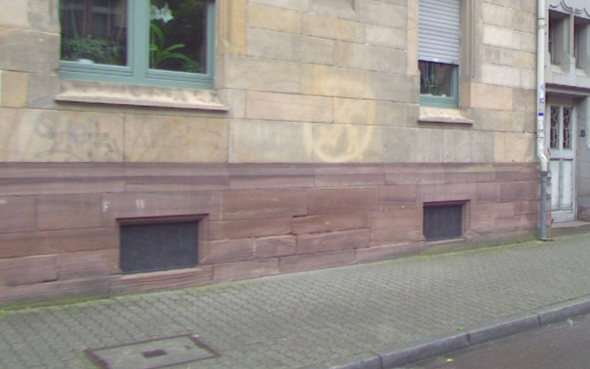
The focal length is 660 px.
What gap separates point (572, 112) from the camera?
36.5ft

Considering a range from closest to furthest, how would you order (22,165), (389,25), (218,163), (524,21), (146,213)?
(22,165) → (146,213) → (218,163) → (389,25) → (524,21)

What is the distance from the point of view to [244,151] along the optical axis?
7.16 metres

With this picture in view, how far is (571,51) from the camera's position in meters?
10.5

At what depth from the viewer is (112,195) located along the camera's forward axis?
635 centimetres

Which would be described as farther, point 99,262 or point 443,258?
point 443,258

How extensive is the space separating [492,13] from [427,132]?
215 cm

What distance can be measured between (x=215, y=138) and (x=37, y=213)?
1793 millimetres

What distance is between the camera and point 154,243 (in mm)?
6899

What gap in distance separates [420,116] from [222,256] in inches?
126

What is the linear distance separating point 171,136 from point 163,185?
1.55 ft

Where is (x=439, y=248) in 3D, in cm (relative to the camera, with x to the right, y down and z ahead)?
(195, 83, 881)

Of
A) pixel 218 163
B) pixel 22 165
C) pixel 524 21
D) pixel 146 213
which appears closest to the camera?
pixel 22 165

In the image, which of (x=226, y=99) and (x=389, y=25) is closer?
(x=226, y=99)

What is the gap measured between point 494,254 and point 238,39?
170 inches

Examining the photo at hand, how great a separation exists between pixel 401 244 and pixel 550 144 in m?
4.85

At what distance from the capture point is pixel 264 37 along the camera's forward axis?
7209 mm

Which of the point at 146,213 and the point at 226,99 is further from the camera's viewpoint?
the point at 226,99

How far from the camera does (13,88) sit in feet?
19.3

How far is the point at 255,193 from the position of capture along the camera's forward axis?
721 cm

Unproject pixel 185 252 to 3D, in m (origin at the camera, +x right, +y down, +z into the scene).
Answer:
(-1.07, 0.64, 6.83)

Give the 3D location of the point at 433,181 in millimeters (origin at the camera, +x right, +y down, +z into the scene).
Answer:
(1843, -29, 8658)

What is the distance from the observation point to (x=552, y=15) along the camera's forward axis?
10610 mm
